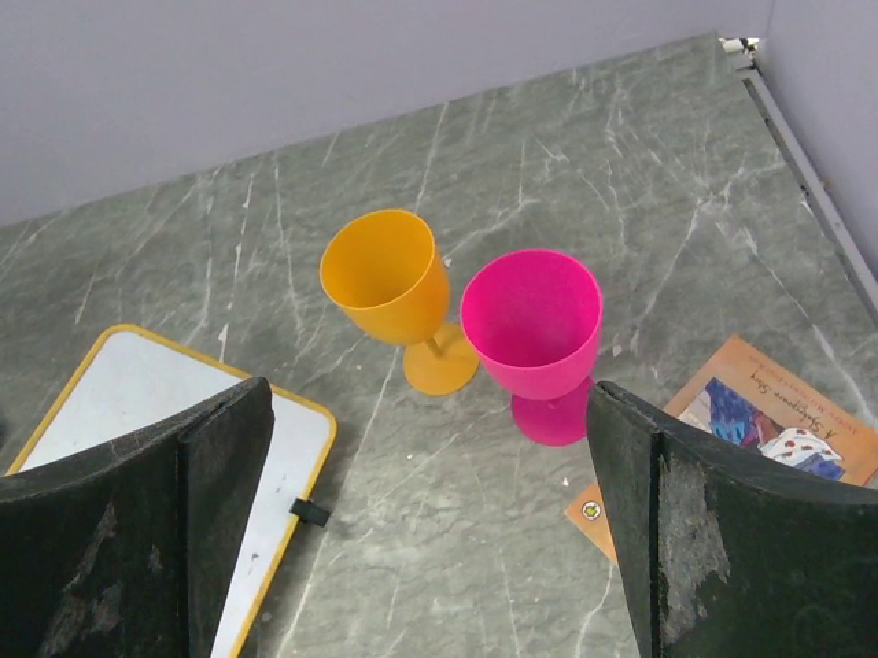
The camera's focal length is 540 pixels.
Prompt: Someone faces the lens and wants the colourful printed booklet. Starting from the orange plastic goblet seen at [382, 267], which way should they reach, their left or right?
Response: Left

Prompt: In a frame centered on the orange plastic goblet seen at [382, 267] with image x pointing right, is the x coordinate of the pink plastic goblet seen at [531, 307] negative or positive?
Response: Positive

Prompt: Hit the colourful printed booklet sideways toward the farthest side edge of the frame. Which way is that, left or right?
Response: Left

